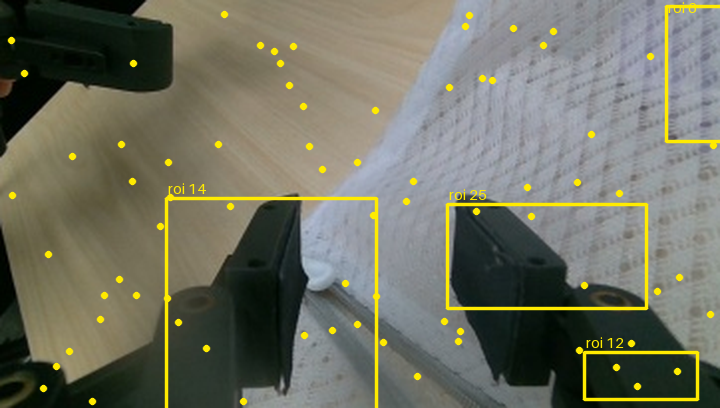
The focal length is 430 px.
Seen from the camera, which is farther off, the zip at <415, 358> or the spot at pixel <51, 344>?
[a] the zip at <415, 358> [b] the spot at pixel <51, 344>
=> b
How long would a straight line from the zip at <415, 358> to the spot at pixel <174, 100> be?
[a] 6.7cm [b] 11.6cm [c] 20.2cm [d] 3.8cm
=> c
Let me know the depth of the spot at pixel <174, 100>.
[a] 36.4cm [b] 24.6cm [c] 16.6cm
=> b
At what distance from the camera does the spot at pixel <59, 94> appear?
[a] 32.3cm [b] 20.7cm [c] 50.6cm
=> a
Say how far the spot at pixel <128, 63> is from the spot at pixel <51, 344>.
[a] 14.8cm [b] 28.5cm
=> a
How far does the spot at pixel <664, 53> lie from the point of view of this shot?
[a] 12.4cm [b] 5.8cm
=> a
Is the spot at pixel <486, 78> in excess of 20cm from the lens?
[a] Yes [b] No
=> b
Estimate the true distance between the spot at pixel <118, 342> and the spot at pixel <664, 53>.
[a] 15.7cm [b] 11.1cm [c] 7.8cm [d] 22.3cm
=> d
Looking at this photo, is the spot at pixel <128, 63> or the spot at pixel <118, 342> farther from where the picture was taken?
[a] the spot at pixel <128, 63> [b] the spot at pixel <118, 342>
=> b
